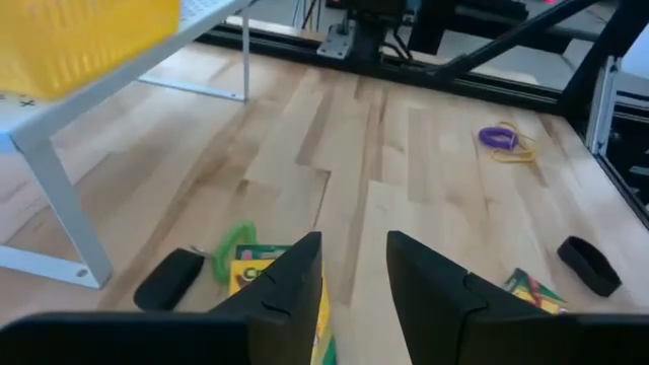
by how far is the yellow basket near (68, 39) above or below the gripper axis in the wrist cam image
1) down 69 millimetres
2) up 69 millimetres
2)
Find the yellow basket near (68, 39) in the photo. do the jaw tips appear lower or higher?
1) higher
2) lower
2)
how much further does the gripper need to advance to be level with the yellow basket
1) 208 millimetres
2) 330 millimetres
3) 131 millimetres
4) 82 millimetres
4)
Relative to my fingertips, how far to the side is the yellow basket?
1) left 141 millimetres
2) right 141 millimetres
1)
